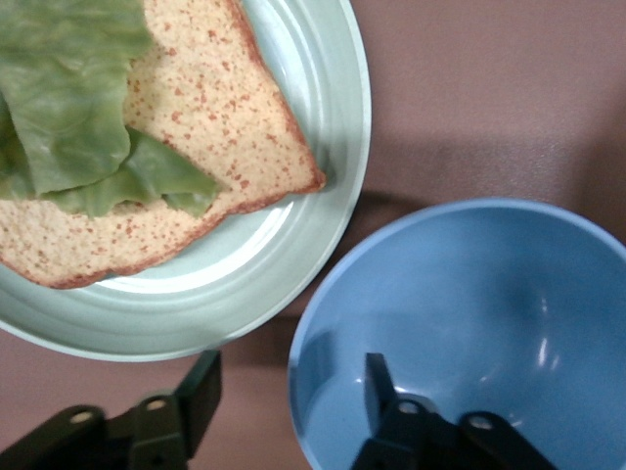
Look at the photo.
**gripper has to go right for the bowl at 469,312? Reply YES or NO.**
YES.

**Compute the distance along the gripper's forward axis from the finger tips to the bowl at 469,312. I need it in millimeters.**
About 22 millimeters.

